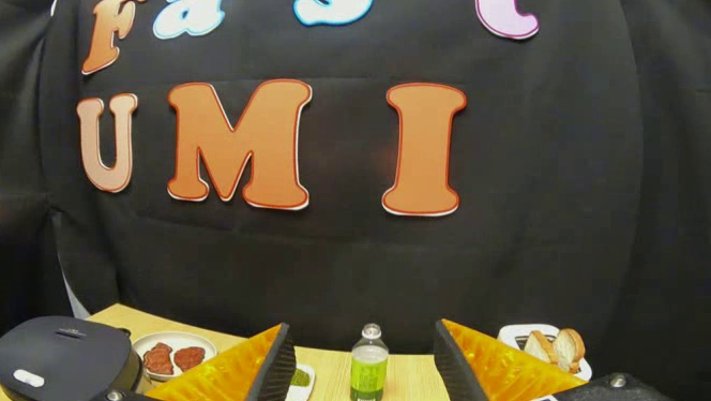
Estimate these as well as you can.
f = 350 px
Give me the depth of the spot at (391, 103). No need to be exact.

0.71 metres

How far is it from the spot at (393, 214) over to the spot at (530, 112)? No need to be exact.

0.41 metres

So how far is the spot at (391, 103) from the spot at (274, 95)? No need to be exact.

0.26 metres

